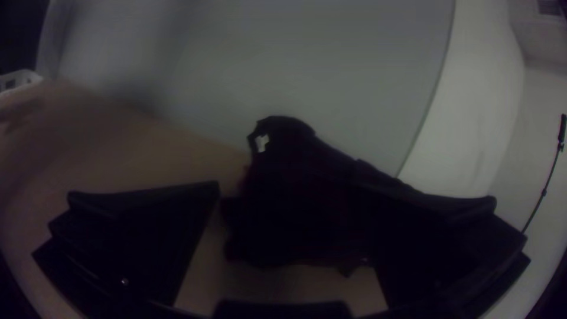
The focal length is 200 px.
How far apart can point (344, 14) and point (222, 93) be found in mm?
487

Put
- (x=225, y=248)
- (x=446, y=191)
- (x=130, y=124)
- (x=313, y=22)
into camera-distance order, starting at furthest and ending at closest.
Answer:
(x=446, y=191)
(x=313, y=22)
(x=130, y=124)
(x=225, y=248)

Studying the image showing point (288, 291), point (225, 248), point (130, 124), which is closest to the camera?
point (288, 291)

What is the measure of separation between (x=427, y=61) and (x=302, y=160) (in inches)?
27.91

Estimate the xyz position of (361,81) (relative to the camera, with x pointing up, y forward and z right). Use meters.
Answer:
(0.182, 0.638, 0.261)

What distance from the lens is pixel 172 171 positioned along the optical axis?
350 mm

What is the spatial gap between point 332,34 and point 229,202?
1.889ft

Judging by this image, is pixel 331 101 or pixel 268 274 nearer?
pixel 268 274

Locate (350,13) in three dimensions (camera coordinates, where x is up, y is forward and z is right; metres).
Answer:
(0.411, 0.568, 0.224)

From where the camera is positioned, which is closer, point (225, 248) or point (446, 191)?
point (225, 248)

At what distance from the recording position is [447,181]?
0.770 meters

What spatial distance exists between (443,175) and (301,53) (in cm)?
87.5

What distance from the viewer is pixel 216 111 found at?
0.655 meters

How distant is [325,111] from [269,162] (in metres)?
0.427

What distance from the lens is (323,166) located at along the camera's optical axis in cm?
27.9

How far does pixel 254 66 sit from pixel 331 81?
251 mm

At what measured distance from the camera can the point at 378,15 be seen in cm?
56.8

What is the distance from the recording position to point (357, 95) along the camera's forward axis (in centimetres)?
65.2

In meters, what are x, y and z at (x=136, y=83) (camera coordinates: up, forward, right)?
(0.199, 0.609, -0.565)

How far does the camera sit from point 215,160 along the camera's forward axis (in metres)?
0.456

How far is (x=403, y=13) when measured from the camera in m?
0.561

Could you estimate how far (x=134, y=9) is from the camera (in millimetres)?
516

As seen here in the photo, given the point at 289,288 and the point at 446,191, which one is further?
the point at 446,191
